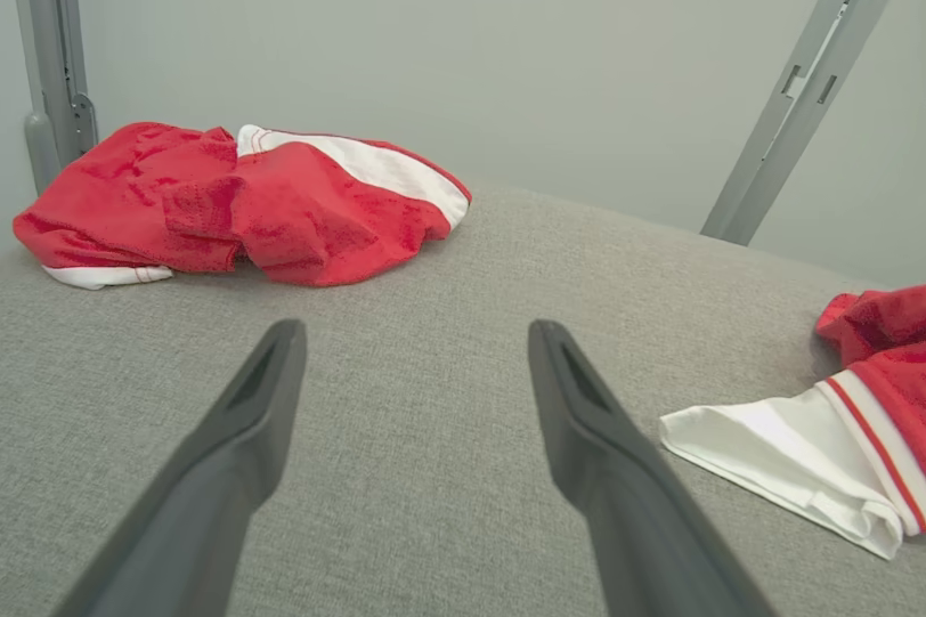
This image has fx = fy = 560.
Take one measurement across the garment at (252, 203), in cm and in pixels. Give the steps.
Physical size ~ 27.5 cm
Opposite edges: (29, 206), (469, 202)
Apparent size = sqrt((469 - 29)**2 + (206 - 202)**2) = 440 px
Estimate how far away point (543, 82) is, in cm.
73.9
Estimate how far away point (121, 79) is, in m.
0.846
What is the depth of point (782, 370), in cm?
32.2
